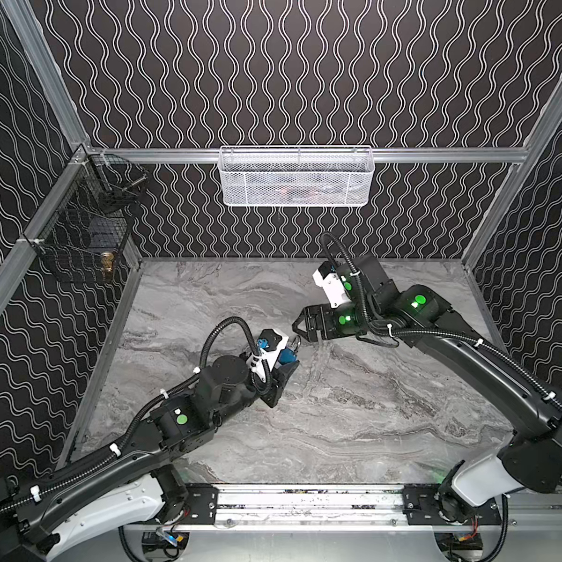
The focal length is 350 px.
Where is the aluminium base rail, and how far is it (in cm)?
(239, 507), 76.7 cm
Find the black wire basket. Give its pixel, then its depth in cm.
(79, 239), 94.2 cm
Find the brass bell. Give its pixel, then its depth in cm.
(106, 257), 82.1 cm
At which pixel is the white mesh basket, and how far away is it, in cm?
(346, 183), 88.3 cm
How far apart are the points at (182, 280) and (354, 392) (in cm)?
65.3
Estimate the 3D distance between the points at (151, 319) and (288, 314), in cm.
42.0
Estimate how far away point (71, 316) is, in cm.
89.9
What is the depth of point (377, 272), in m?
0.541
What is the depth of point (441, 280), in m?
1.168
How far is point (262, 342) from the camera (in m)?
0.579
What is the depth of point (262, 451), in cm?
83.4
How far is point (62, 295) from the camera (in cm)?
85.7
